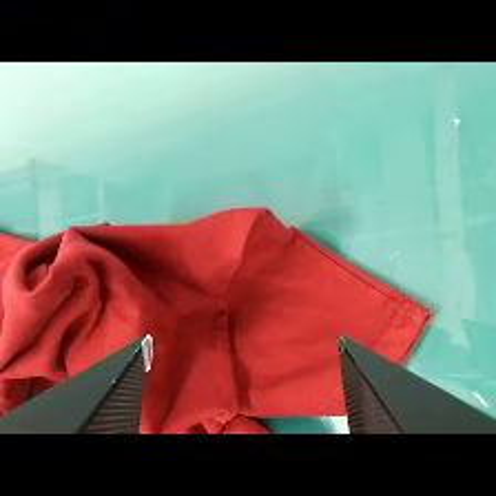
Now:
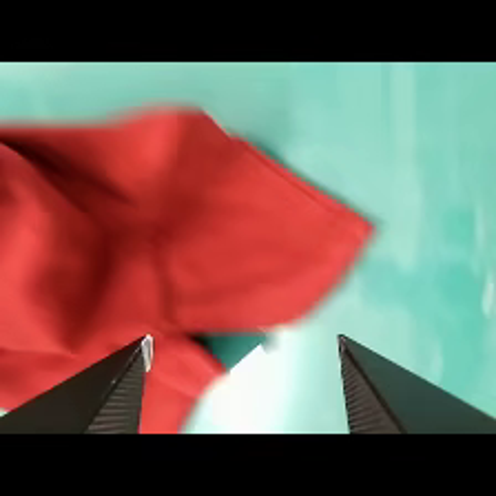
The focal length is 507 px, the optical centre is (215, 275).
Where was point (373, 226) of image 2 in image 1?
[433, 309]
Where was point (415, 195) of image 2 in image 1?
[474, 281]
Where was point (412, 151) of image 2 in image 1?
[469, 239]
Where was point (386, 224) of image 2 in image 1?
[446, 308]
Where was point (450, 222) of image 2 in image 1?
out of view
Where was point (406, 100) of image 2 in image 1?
[460, 193]
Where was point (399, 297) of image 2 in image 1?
[464, 380]
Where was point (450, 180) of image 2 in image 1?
out of view
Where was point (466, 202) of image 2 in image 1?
out of view
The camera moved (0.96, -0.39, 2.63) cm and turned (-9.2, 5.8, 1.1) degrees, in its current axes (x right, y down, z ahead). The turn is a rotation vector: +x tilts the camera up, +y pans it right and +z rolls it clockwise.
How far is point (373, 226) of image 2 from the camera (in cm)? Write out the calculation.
In image 1: (433, 309)
Lens distortion: small
Without the rotation = (433, 309) rotated by (9.2, -5.8, -1.1) degrees = (375, 224)
Shift in x = 375 − 373 = 2 px, too small to triangulate
Depth by eye ≈ 32.5 cm
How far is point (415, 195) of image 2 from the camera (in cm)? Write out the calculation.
In image 1: (474, 281)
Lens distortion: small
Without the rotation = (474, 281) rotated by (9.2, -5.8, -1.1) degrees = (414, 196)
Shift in x = 414 − 415 = -1 px, too small to triangulate
Depth by eye ≈ 31.8 cm
